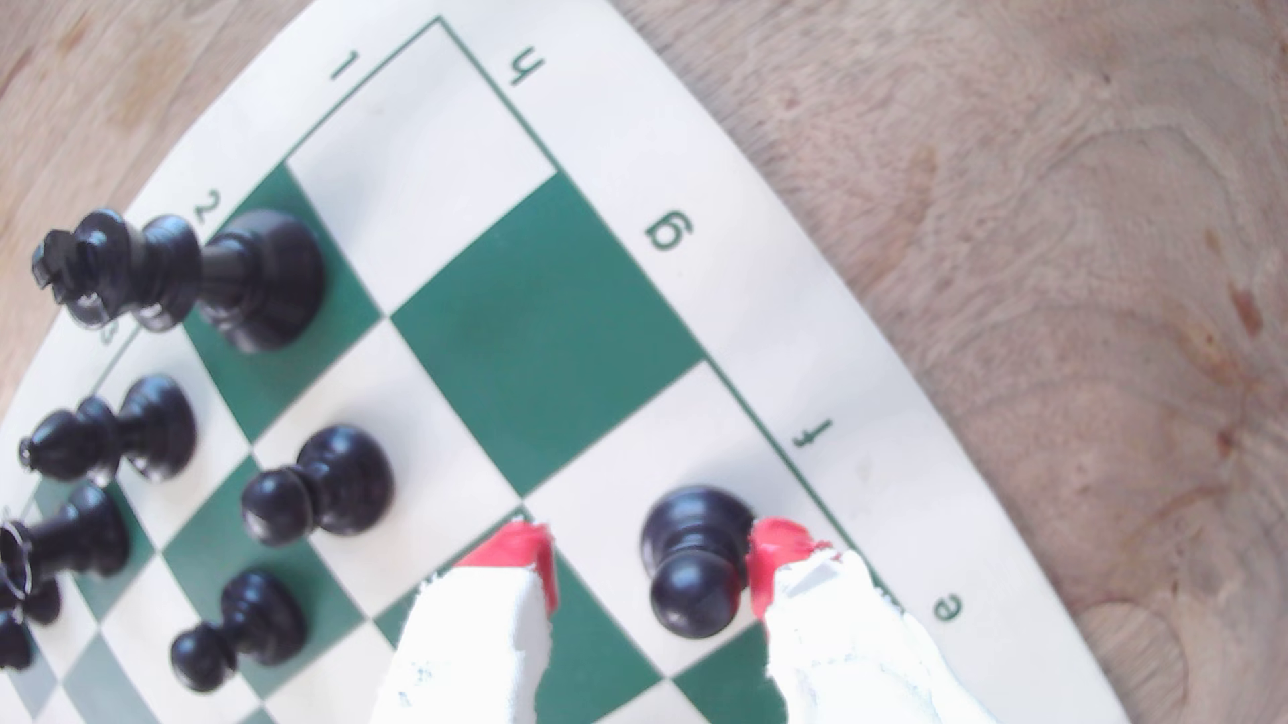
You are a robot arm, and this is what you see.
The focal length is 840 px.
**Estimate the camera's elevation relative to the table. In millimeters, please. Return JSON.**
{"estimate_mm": 126}

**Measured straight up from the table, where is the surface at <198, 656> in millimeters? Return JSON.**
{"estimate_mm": 29}

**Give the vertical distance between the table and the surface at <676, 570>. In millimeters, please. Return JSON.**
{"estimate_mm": 27}

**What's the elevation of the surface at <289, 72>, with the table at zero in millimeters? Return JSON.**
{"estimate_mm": 0}

